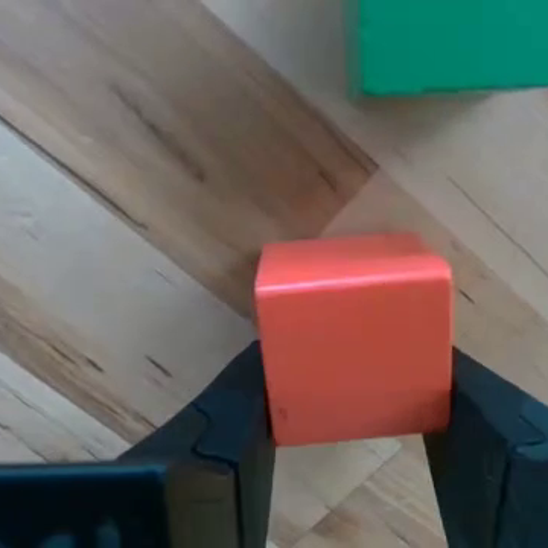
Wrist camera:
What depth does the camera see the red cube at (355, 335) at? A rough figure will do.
8 centimeters
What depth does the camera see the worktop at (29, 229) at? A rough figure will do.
10 centimeters
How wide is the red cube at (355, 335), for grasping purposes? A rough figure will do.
3 centimeters
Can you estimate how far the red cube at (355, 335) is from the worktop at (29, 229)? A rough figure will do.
7 centimeters
